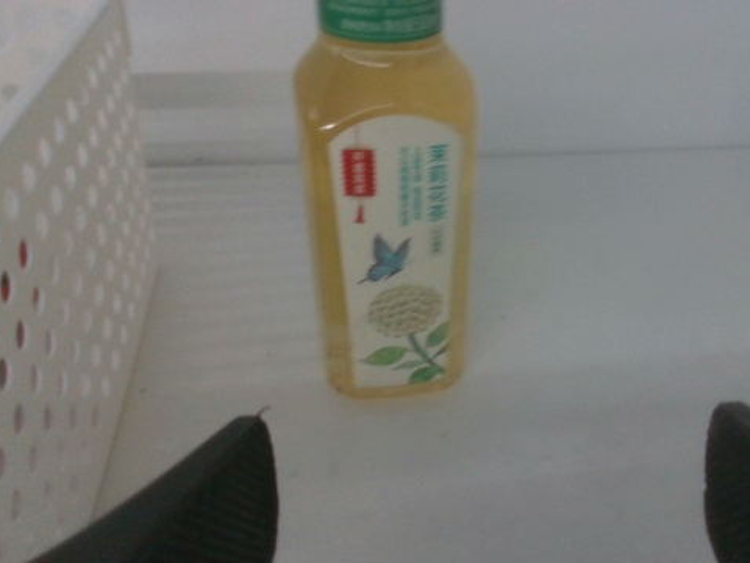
end effector lateral offset to the bottle at [382, 80] (centimeters; positive means right) ... -3.0
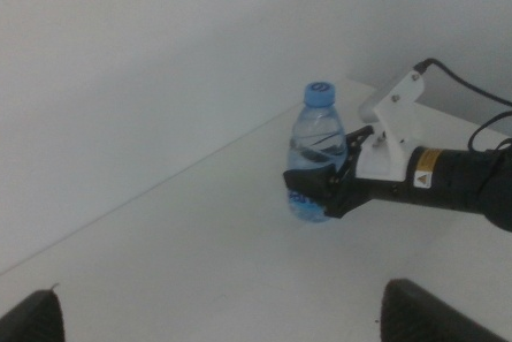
end effector lateral offset to the bottle at [316, 150] (centimeters; use signs: + is right) ... 11.4
